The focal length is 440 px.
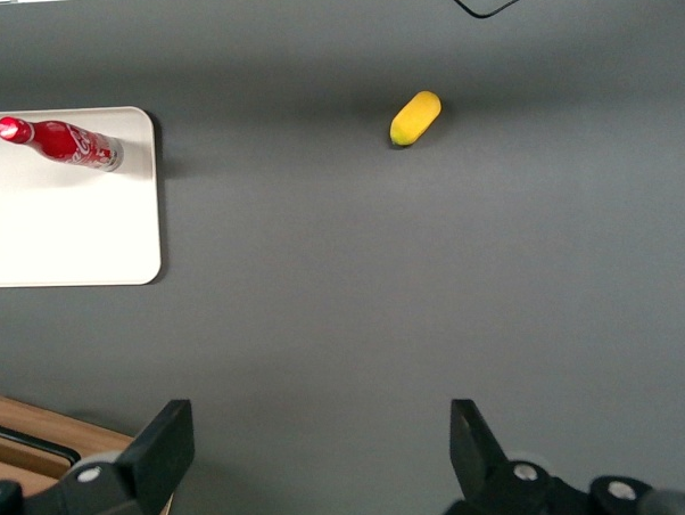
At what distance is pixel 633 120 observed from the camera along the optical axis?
24.79 inches

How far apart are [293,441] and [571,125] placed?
0.64m

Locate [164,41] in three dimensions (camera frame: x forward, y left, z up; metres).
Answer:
(0.650, 0.266, 0.322)

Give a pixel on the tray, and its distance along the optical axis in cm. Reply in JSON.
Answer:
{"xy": [66, 234], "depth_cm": 67.9}

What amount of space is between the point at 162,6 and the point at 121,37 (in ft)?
0.25

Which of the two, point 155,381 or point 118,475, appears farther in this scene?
point 155,381

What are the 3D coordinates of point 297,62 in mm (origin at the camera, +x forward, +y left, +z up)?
(644, 66, 288)

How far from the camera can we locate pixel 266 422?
686 mm

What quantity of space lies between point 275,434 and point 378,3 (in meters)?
0.67

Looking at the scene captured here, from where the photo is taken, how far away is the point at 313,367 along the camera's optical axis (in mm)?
677

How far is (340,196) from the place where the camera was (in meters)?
0.66

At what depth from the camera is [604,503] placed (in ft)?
0.28

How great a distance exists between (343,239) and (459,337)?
0.23 meters

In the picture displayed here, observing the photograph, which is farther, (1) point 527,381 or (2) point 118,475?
(1) point 527,381

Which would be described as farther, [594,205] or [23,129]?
[594,205]

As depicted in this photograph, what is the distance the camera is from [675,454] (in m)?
0.66

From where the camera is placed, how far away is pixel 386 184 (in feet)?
2.14

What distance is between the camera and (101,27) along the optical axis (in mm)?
652
